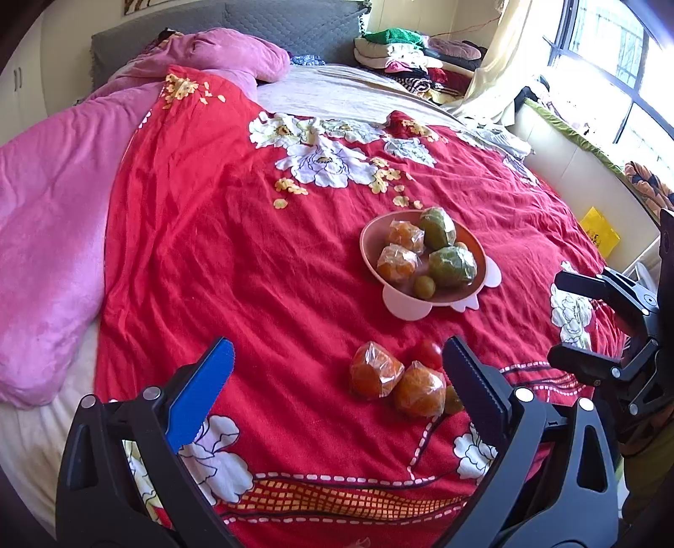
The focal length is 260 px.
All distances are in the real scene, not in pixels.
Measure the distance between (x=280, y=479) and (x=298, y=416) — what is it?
1.98 inches

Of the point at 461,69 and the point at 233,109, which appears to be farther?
the point at 461,69

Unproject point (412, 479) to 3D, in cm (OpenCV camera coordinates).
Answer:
(5.6, 15.4, 13.9)

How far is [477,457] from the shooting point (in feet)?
0.502

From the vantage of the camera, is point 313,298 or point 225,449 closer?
point 225,449

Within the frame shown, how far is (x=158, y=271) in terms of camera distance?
221 mm

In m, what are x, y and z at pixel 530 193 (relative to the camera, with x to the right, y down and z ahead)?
(0.417, -0.164, 0.427)

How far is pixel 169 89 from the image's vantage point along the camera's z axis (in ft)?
0.854

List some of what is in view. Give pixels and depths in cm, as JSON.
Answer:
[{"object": "bowl", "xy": [421, 302], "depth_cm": 22.4}, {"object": "red quilt", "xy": [252, 261], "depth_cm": 24.3}, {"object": "tomato", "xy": [428, 353], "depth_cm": 19.8}]

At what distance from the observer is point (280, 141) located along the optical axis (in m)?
0.415

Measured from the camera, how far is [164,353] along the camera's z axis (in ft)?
0.550

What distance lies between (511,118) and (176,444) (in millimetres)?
2239

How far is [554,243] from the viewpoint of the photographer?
0.364 m

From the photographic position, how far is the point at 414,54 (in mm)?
1225

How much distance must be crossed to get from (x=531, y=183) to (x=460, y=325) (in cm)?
51.1

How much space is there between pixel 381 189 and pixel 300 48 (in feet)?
5.929

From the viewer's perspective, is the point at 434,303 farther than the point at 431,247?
No

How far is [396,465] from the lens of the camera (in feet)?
0.479
